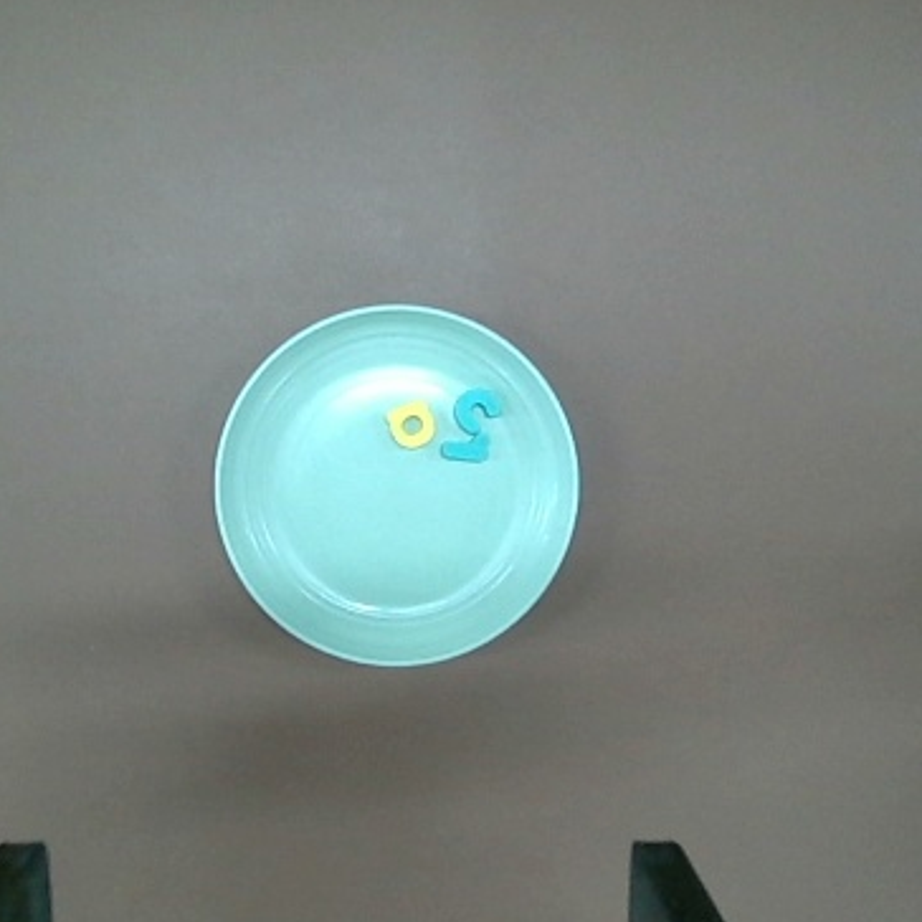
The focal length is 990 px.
Moving straight along its axis, the tool tip reaches the level of the green plate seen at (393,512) after 394 millimeters.
With respect to the gripper tips, the lateral displacement of the green plate is 3 millimeters to the right.
